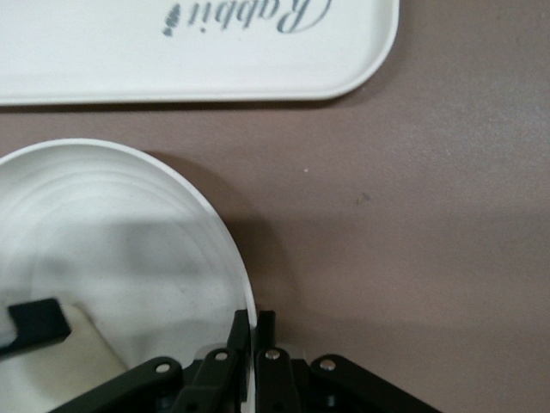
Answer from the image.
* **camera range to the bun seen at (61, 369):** 174 mm
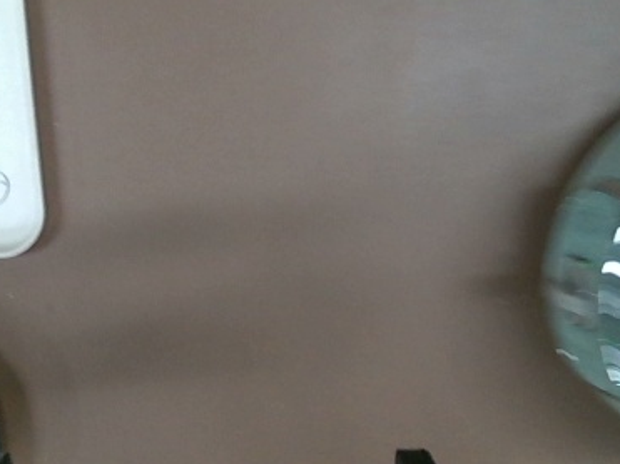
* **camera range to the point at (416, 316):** 454 mm
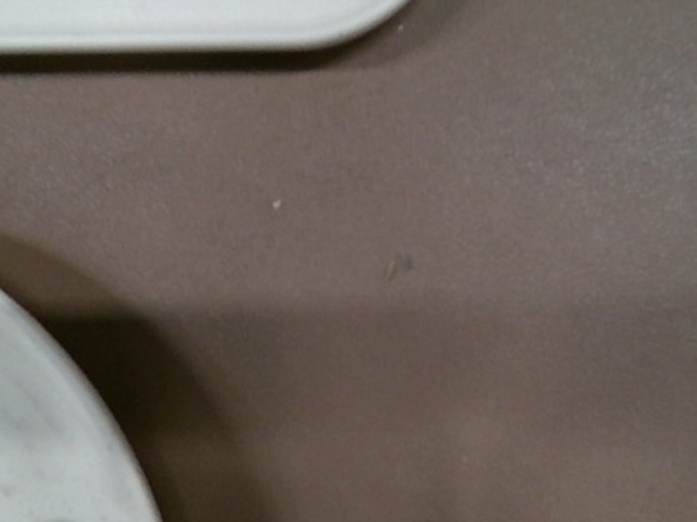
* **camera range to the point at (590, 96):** 149 mm
